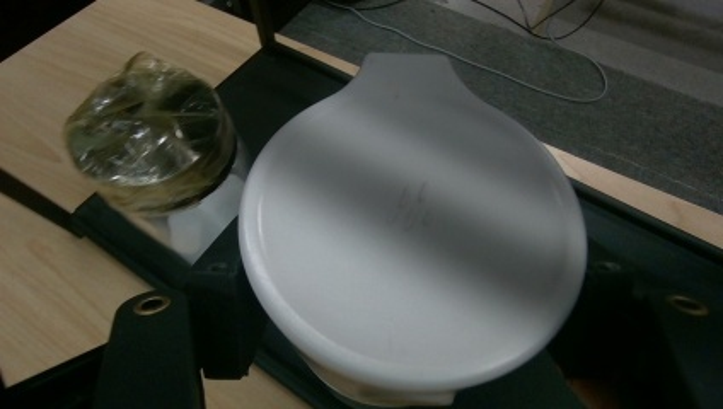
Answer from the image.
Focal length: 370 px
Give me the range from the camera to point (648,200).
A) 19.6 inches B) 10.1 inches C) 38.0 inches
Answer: B
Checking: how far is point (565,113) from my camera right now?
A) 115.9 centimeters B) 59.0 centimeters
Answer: A
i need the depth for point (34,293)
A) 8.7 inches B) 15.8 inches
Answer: A
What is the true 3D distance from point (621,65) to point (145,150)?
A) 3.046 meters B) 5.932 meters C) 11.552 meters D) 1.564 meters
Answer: D
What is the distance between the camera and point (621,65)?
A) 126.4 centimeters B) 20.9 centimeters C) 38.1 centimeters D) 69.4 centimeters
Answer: A
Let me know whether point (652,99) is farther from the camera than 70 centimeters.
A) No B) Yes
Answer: B
